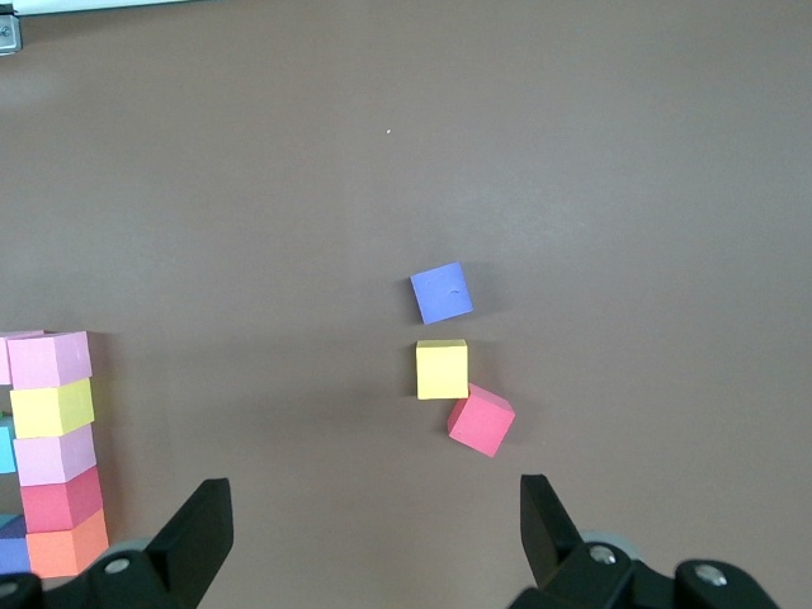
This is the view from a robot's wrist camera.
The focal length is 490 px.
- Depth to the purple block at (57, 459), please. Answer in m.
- approximately 0.608 m
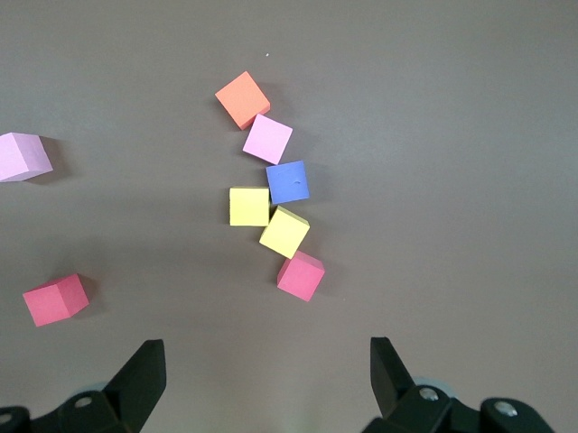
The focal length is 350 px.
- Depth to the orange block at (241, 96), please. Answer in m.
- approximately 0.525 m
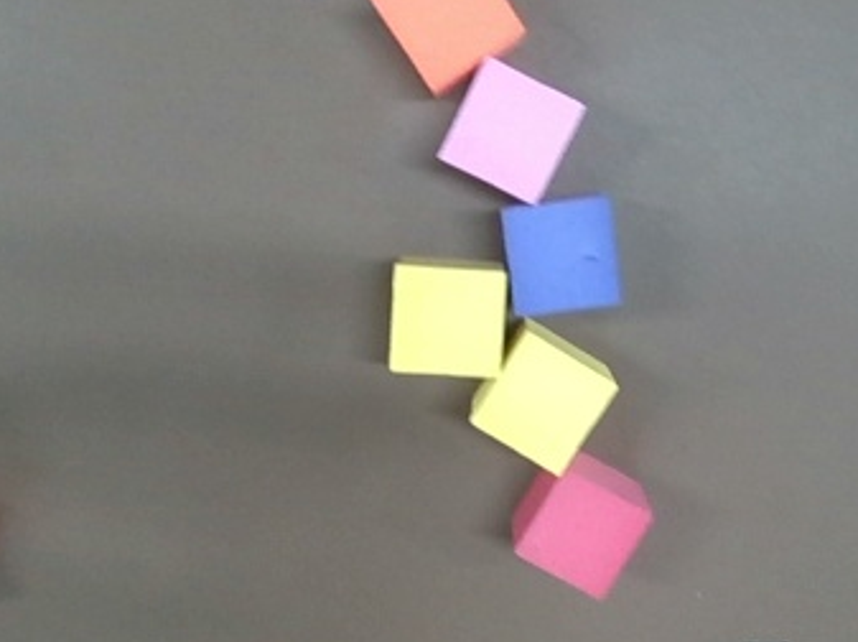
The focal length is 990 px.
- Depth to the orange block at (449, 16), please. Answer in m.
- approximately 0.520 m
